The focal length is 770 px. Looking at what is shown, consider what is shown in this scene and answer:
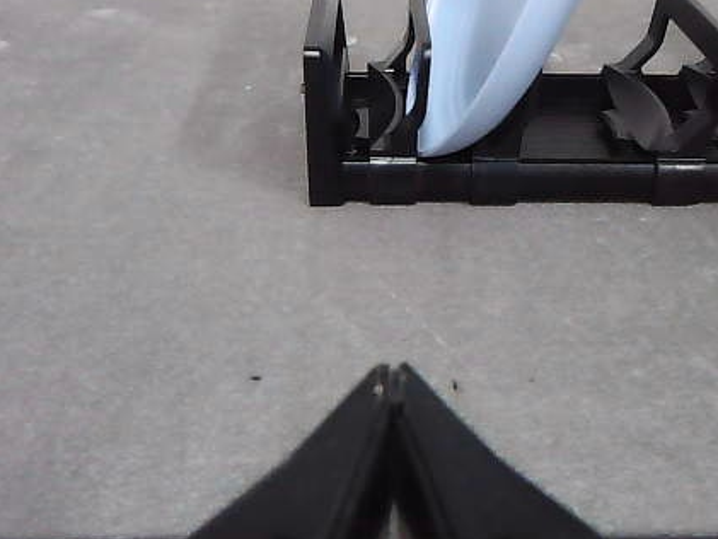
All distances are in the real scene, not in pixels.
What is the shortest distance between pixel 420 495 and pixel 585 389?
0.20m

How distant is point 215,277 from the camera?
0.34 metres

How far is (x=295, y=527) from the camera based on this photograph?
0.268 feet

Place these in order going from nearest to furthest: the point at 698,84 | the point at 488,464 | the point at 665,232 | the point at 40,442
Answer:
the point at 488,464 → the point at 40,442 → the point at 665,232 → the point at 698,84

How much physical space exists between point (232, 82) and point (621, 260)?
271 millimetres

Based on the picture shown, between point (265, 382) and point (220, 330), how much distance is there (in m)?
0.04

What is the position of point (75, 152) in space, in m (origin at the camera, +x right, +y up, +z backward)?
(-0.151, 0.063, -0.420)

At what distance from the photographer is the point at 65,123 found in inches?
17.59

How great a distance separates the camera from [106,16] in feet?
1.91

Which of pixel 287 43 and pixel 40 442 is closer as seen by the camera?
pixel 40 442

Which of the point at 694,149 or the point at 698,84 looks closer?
the point at 694,149

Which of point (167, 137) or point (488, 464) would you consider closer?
point (488, 464)

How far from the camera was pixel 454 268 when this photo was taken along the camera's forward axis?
0.34m

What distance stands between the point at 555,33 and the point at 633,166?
0.10m

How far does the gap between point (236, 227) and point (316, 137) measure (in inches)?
2.24

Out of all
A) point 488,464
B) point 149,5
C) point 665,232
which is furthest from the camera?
point 149,5

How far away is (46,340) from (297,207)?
0.424 ft

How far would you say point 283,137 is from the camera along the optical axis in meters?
0.43

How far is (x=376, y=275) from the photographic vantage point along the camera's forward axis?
33.6 cm

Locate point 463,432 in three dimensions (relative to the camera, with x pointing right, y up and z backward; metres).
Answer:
(0.014, -0.022, -0.104)

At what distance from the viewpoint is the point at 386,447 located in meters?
0.11

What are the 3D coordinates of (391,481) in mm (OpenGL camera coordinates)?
(5, -32, -117)

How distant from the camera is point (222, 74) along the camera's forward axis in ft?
1.64
